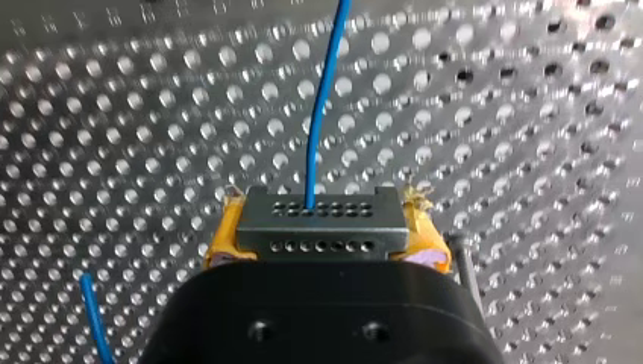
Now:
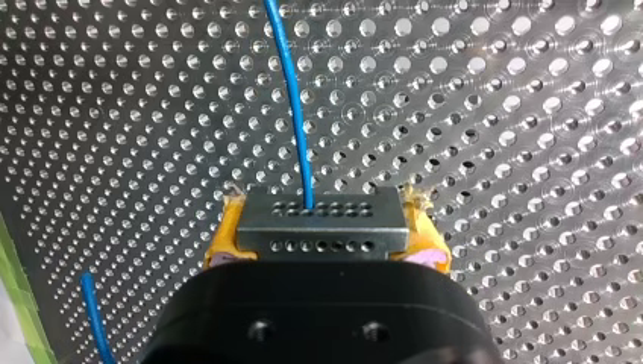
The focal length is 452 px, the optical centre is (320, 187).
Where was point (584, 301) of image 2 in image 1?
out of view
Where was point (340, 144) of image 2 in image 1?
[56, 330]
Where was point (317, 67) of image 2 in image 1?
[19, 276]
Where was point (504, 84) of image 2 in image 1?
[153, 287]
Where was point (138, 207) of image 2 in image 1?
out of view
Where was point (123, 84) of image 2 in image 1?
out of view
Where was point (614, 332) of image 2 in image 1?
out of view
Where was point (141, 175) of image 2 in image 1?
out of view
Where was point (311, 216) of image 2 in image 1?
on the gripper
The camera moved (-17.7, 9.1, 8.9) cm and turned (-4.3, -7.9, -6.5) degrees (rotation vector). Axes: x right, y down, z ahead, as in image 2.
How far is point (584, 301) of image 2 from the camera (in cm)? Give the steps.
In image 1: out of view, so can't triangulate
Depth ≈ 28.7 cm
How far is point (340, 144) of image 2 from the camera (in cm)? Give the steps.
In image 1: (56, 330)
Lens distortion: small
Without the rotation = (56, 330) rotated by (4.3, 7.9, 6.5) degrees = (126, 261)
Disparity in x = 126 − 340 = -214 px
Pixels from centre = 126 − 320 = -194 px
Depth = (focal length × move right − pixels from centre × move ahead) ÷ disparity = (452 × (-17.7) − (-194) × 8.9) ÷ (-214) = (-8000.4 − (-1726.6)) ÷ (-214) = -6273.8 ÷ (-214) = 29.3 cm
